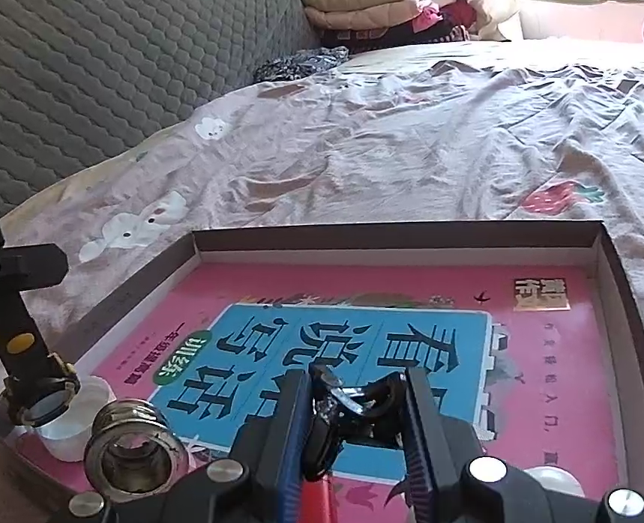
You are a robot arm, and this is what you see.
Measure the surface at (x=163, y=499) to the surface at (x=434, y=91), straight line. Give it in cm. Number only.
79
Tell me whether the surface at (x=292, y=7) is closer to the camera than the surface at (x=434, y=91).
No
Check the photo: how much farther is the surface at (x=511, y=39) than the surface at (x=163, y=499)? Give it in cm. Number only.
209
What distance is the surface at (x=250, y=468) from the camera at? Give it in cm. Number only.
8
